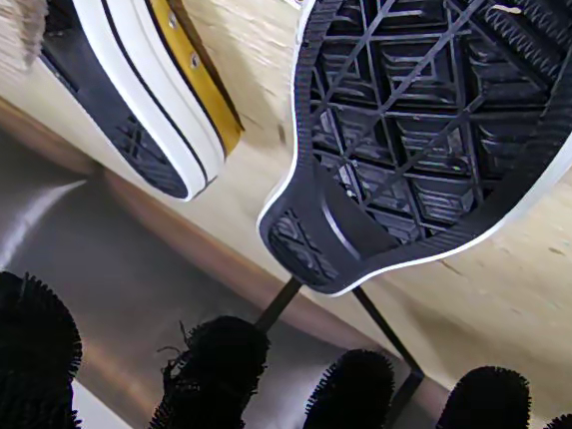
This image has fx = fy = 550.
Q: Depth of the spot at pixel (341, 174) from the viewer? (in mm) A rough figure will do. Say it as you would aloud.
A: one hundred ninety-seven millimetres
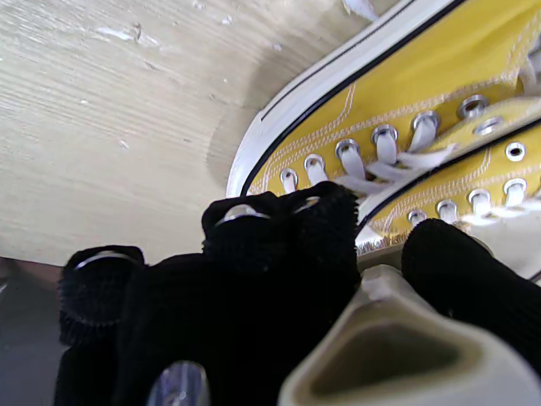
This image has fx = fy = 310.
Q: Depth of the spot at pixel (223, 32) from the viewer? (in mm) A rough figure will do. Say it as you would aloud.
A: one hundred forty-seven millimetres
